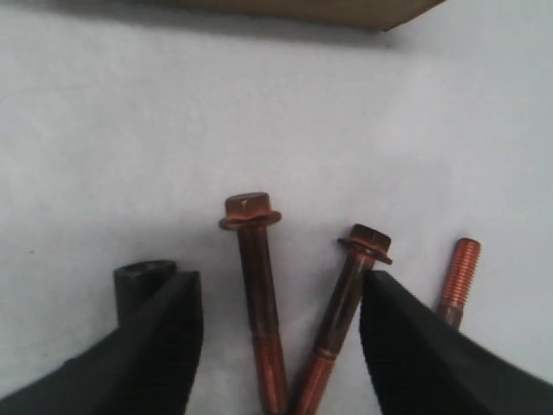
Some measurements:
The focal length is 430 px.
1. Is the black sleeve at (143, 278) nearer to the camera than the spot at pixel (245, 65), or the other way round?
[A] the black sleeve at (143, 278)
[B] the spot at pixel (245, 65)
A
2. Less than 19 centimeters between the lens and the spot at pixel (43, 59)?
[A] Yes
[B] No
A
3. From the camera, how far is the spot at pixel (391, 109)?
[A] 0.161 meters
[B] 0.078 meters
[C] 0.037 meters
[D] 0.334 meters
A
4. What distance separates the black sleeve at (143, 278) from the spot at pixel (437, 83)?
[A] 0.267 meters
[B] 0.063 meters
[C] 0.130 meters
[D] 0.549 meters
C
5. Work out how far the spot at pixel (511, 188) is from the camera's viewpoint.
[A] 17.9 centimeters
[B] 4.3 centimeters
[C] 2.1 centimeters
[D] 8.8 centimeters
A
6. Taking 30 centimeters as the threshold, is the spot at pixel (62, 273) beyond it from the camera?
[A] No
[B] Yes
A
